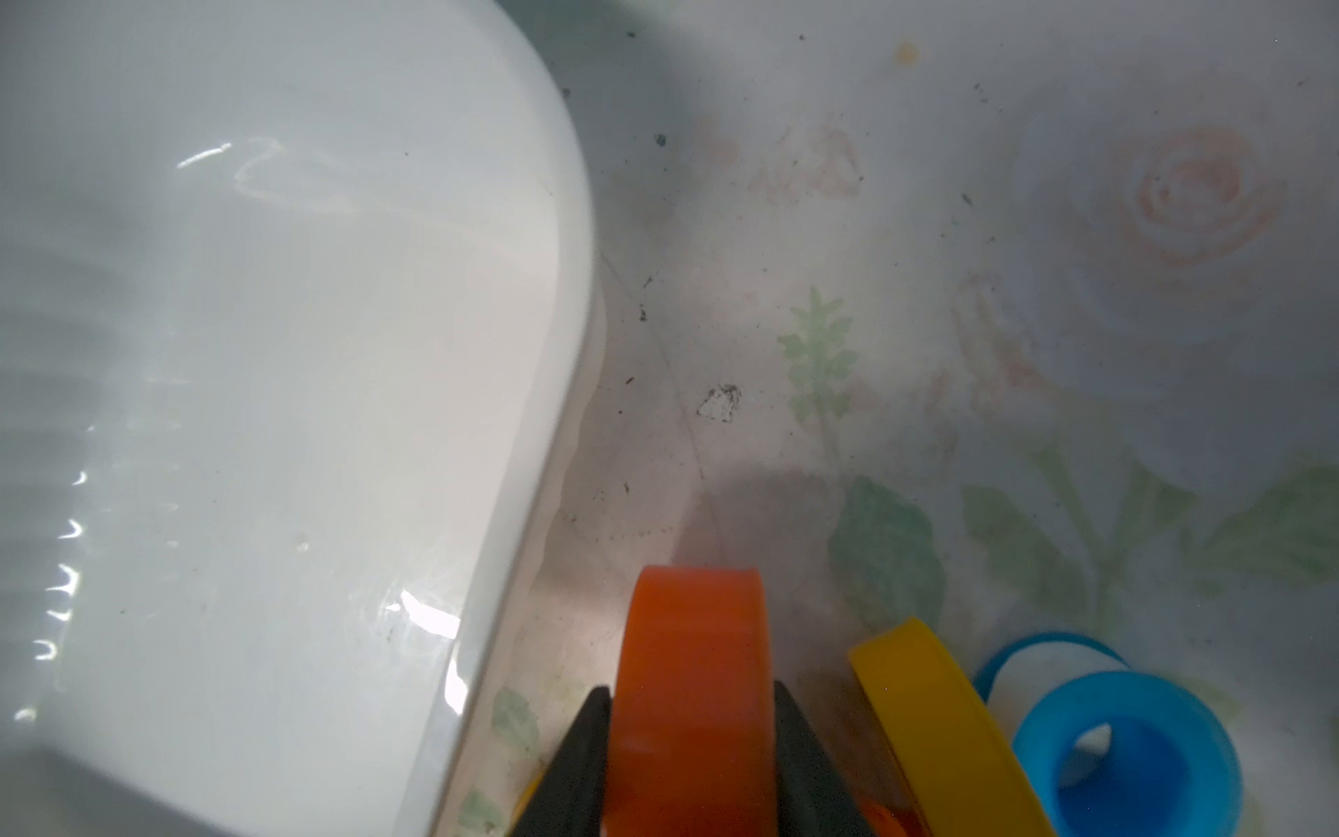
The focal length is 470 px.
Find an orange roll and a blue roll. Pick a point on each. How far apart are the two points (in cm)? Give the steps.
Orange roll: at (688, 653), depth ≈ 8.2 cm
Blue roll: at (1130, 753), depth ≈ 12.9 cm
Gap across the image ≈ 13.2 cm
Depth gap = 12.9 - 8.2 = 4.7 cm
Distance = sqrt(gap across the image^2 + depth gap^2) = sqrt(13.2^2 + 4.7^2) = 14.0 cm
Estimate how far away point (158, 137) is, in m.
0.135
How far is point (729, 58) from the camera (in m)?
0.138
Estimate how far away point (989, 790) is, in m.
0.088
